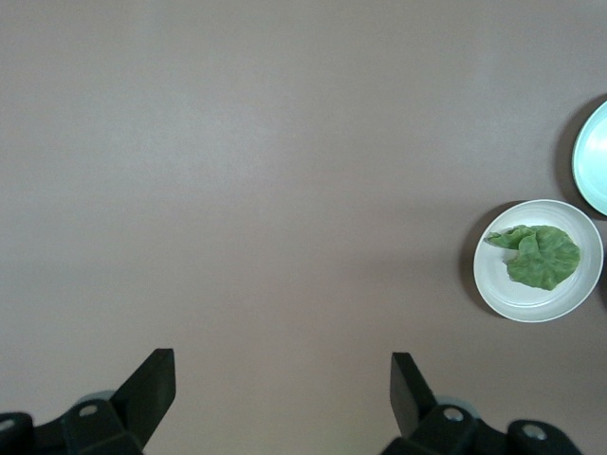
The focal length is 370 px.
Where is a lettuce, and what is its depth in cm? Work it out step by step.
Pixel: (539, 255)
Edges: (507, 271), (565, 232)
Size in pixels = √((565 − 507)² + (271 − 232)²) = 70 px
Real size ≈ 10.5 cm
Distance from the camera = focal length × real size ÷ size in pixels = 370 × 10.5 ÷ 70 = 55.5 cm
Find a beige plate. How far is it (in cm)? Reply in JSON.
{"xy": [568, 296], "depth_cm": 58.6}
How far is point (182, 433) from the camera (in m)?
0.669
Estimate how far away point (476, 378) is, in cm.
62.9
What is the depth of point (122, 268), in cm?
62.3
